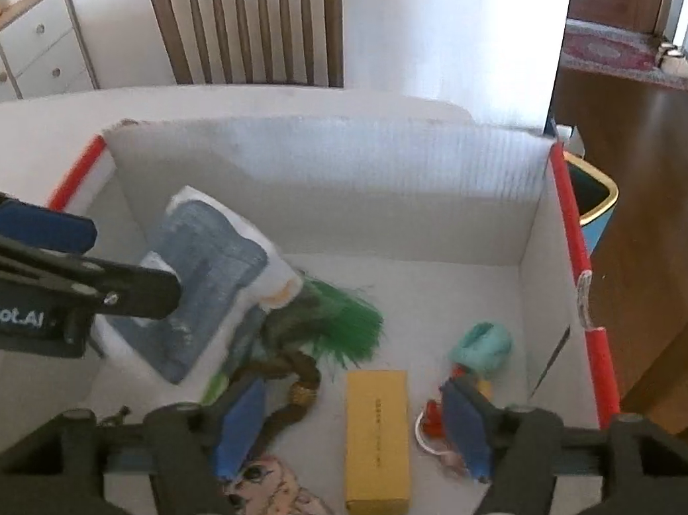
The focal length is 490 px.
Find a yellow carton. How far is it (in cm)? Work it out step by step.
Position in the image: (377, 442)
Opposite edges: (345, 446), (409, 446)
Span in pixels = 409 - 345 = 64 px
True span ≈ 3.0 cm
Depth = focal length * true span / span in pixels = 490 * 3.0 / 64 = 23.0 cm
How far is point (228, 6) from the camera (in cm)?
101.3
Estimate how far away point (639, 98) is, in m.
1.912
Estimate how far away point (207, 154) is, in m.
0.284
